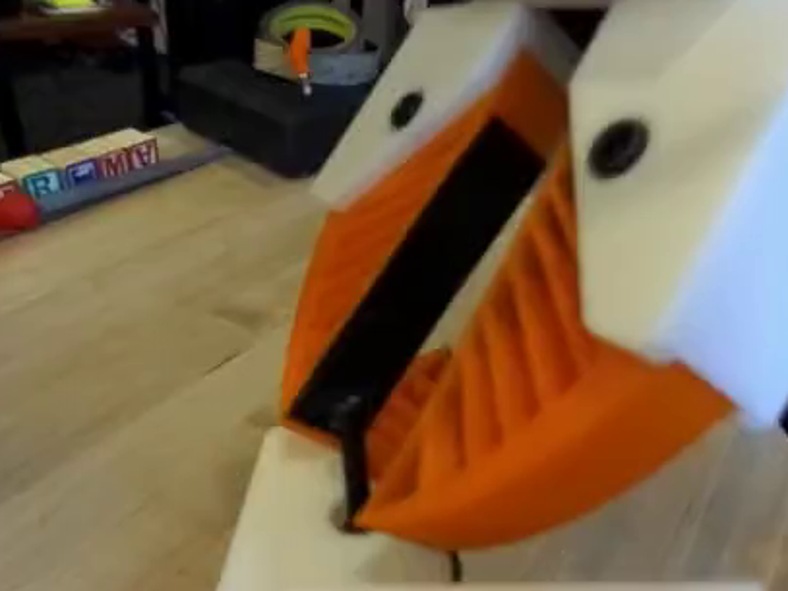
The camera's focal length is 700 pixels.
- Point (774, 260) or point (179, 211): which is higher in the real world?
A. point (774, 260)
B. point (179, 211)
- A
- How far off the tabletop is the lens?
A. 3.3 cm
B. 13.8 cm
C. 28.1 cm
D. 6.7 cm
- C
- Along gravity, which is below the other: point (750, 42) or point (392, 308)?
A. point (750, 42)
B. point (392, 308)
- B
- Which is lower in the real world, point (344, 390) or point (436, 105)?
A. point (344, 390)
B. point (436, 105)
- A
